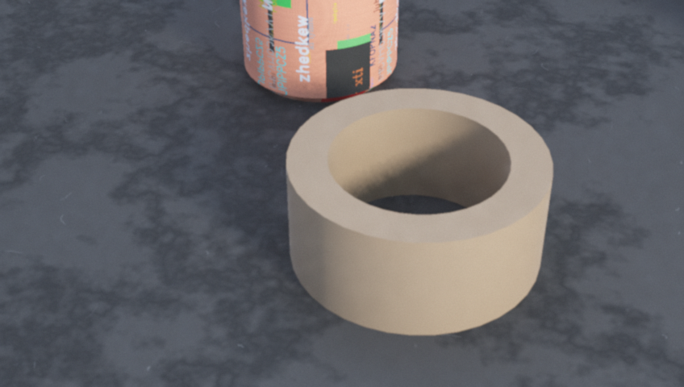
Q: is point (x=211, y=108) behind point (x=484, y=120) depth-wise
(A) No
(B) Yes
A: B
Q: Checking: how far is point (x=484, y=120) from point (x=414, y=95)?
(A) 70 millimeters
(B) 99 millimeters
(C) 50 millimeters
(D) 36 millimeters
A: D
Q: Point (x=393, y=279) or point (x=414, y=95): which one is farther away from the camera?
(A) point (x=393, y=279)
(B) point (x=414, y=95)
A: B
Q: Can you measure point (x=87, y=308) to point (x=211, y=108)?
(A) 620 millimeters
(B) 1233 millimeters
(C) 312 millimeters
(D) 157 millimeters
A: D
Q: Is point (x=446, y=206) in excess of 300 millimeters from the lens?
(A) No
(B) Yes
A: B
